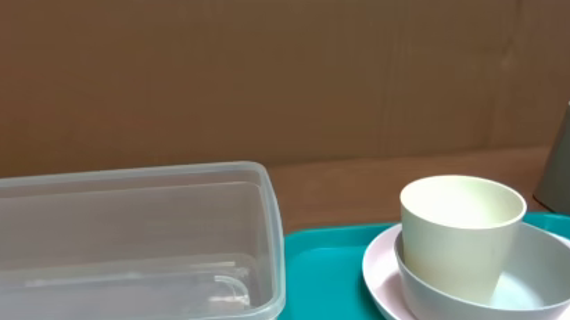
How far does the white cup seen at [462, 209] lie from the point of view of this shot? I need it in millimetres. The camera is 312 mm from the white cup seen at [462, 209].
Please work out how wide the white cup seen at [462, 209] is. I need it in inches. My estimate is 2.7 in.
